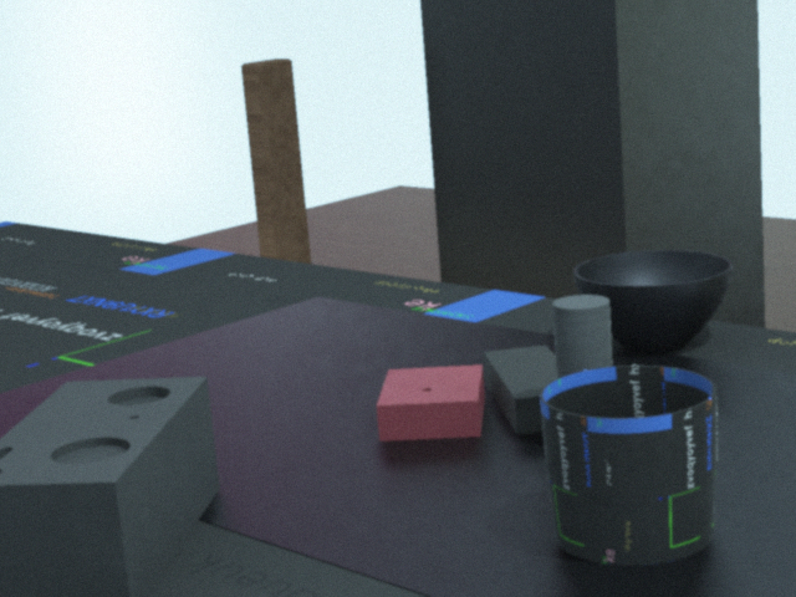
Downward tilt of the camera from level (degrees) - 14 degrees
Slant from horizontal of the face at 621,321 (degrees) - 59 degrees
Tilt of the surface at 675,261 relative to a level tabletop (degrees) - 79 degrees
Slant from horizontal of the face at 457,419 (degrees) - 90 degrees
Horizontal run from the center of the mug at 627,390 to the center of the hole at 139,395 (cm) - 22.4 centimeters
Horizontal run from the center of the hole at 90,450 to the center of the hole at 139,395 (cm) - 7.3 centimeters
